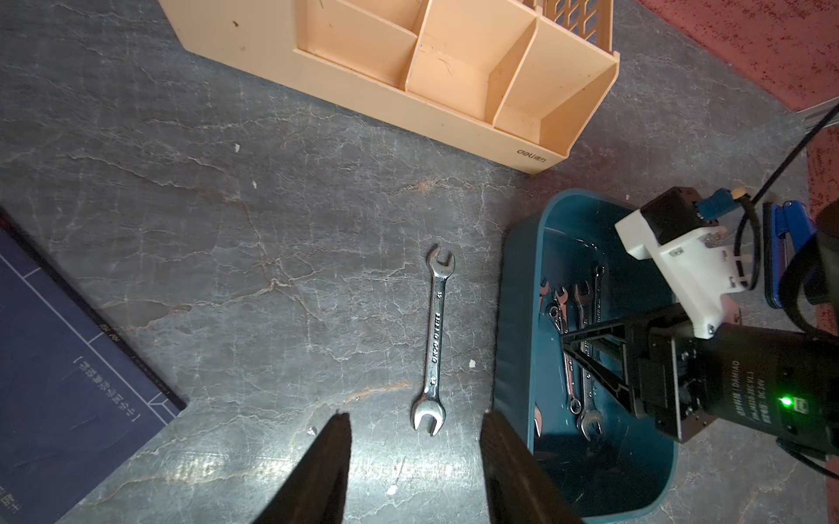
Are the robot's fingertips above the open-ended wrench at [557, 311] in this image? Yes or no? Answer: No
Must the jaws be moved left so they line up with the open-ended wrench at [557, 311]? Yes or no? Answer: No
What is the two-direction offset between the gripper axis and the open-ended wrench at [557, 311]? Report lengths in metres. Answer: right by 0.15 and down by 0.10
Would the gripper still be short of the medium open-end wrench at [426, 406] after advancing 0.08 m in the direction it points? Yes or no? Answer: Yes
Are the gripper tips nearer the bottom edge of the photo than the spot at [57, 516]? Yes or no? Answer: No
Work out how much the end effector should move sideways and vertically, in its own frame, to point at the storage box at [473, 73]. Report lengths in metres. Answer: right by 0.05 and up by 0.11
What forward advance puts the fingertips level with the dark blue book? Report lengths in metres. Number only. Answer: 0.06
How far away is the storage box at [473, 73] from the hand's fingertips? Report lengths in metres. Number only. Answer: 0.28
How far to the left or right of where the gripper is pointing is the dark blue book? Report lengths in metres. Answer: left by 0.20
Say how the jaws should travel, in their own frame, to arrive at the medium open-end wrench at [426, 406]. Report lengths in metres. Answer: right by 0.01, down by 0.13 and forward by 0.11
